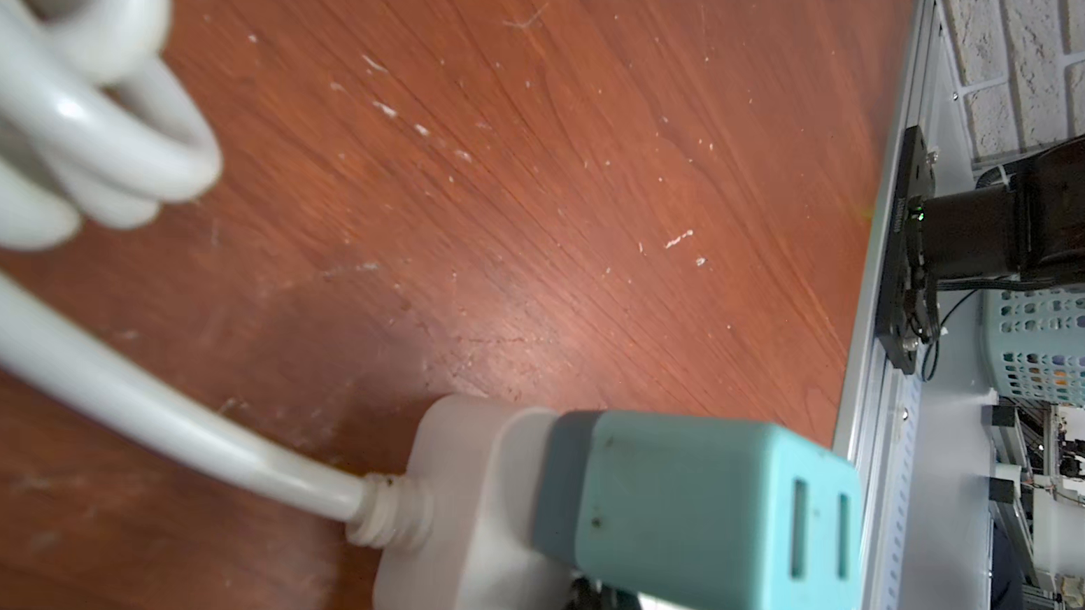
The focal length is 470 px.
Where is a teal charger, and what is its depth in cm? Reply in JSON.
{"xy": [708, 513], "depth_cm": 6.6}
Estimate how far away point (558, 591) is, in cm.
8.9
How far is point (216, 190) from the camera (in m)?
0.08
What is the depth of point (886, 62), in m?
0.36
